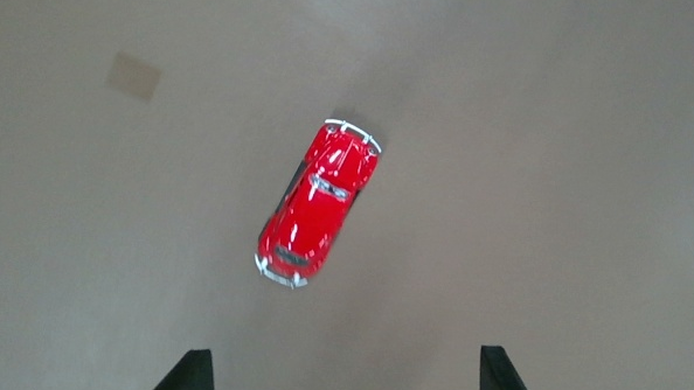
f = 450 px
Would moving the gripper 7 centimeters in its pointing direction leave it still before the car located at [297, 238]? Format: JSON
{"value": true}
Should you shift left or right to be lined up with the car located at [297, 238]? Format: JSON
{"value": "left"}
